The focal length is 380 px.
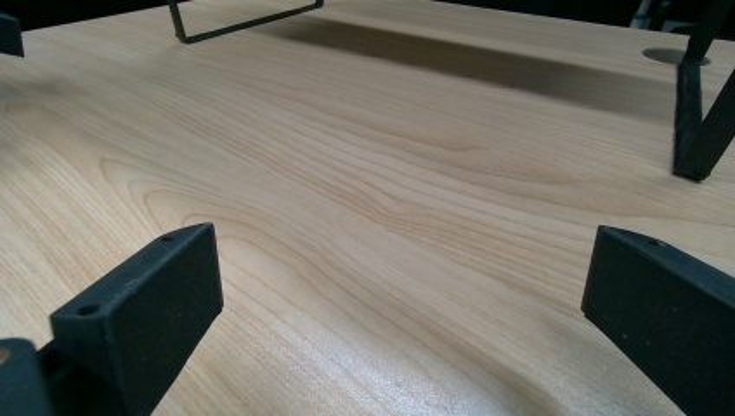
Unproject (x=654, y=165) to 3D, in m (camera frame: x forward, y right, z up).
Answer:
(0.280, 0.215, 0.032)

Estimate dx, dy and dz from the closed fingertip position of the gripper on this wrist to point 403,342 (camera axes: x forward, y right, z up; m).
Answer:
(0.055, 0.007, -0.053)

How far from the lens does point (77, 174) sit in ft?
0.884

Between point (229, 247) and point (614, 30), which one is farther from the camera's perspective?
point (614, 30)

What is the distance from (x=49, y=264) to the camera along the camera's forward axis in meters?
0.202

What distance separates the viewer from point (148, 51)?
0.489 metres

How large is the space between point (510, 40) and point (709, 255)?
41.2 centimetres

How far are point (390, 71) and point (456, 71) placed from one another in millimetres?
75

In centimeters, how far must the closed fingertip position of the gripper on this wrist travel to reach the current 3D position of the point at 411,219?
12.2

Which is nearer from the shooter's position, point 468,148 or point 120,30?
point 468,148

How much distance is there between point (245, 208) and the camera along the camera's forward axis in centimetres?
24.0

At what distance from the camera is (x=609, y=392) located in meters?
0.150

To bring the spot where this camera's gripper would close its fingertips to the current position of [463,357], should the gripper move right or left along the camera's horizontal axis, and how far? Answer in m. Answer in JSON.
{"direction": "right", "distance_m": 0.033}

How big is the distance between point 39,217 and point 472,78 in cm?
39.5

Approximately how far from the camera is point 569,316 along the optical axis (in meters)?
0.178

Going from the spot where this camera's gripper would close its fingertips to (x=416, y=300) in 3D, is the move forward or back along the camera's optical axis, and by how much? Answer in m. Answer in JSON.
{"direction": "forward", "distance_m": 0.073}

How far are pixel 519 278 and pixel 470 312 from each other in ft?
0.120

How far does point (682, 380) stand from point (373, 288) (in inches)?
5.19

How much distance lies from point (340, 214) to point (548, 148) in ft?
0.592

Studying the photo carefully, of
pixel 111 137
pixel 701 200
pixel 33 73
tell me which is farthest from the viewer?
pixel 33 73

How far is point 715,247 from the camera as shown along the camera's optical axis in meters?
0.214

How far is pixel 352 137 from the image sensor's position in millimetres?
310

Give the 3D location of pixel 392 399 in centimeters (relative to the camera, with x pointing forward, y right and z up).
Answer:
(14.8, 1.0, -7.6)

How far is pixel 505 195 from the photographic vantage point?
25.1 centimetres

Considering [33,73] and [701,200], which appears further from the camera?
[33,73]

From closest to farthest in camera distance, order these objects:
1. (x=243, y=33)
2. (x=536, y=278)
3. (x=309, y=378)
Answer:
1. (x=309, y=378)
2. (x=536, y=278)
3. (x=243, y=33)

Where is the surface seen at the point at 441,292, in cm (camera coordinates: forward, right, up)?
(18.9, 3.7, -4.2)
